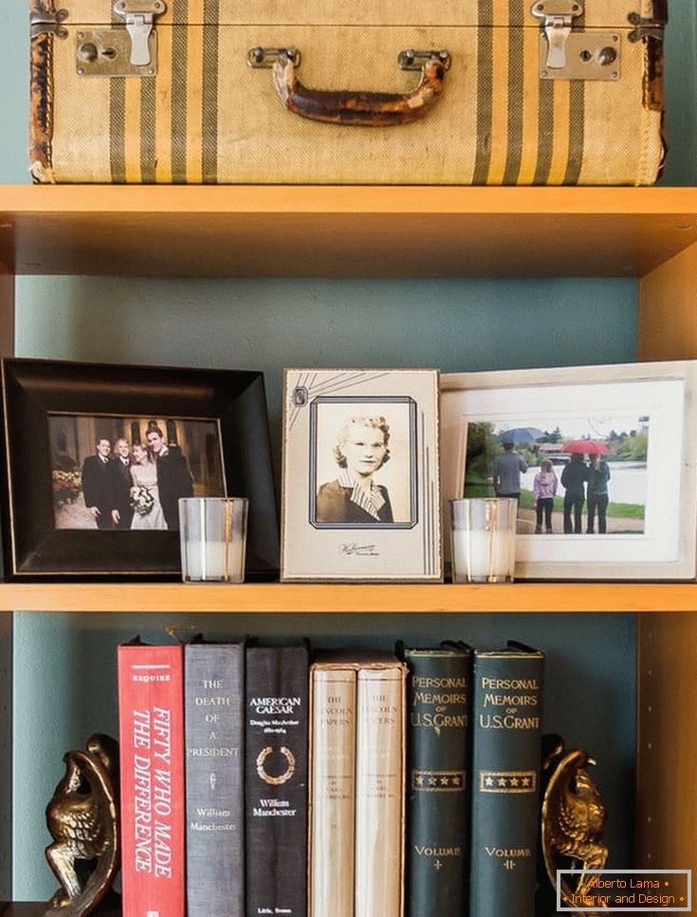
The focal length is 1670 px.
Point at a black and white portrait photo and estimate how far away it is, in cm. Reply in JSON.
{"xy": [361, 475], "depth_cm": 138.2}
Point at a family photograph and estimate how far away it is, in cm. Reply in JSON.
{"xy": [564, 471], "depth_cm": 142.4}
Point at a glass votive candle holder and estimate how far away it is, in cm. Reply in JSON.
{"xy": [212, 539], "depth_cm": 133.3}
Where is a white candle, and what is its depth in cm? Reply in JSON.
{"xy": [214, 560], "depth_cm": 133.2}
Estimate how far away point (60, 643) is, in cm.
154.1
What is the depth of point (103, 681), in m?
1.545
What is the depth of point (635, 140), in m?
1.309
